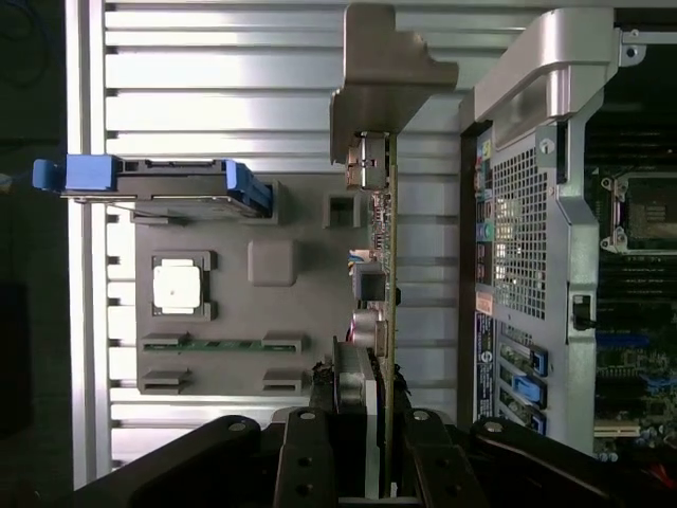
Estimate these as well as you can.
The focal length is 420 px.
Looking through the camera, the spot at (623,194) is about 37.6 centimetres away.
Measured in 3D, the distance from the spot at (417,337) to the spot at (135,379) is 27.7 centimetres.
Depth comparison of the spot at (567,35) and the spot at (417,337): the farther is the spot at (417,337).
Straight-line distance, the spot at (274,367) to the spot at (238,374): 3.5 centimetres.
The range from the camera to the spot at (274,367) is 39.4 centimetres.
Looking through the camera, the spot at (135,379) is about 40.4 centimetres away.
